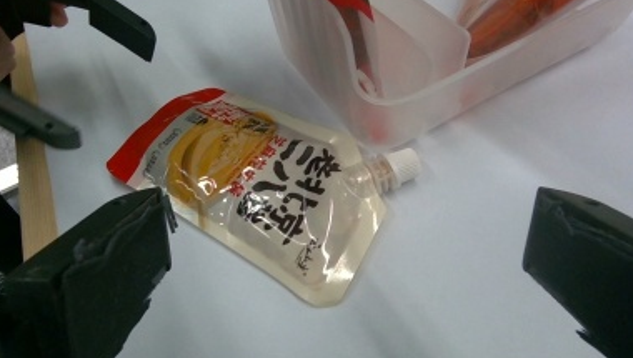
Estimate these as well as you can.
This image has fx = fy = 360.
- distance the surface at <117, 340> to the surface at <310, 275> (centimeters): 11.3
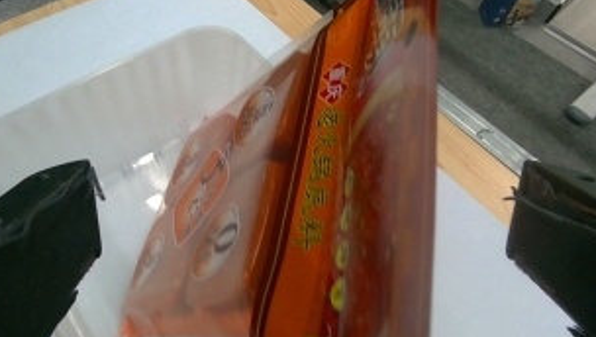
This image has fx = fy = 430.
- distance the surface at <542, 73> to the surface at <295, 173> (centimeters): 142.7
